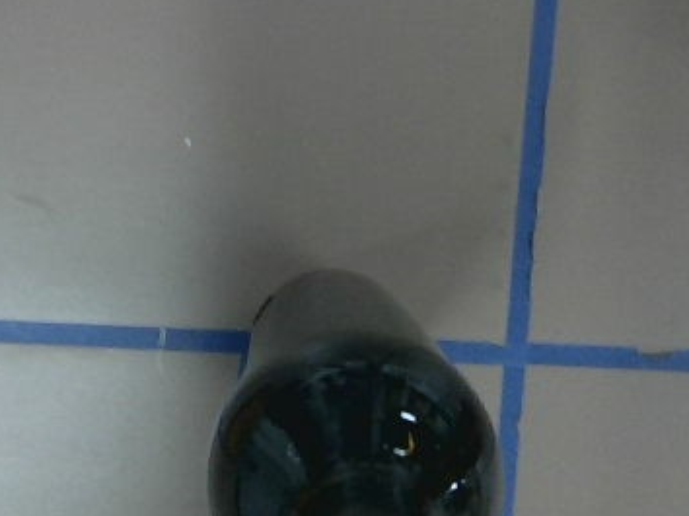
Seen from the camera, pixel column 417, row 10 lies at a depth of 0.377 metres.
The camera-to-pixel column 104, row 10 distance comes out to 0.366 metres.
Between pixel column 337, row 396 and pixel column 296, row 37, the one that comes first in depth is pixel column 337, row 396.
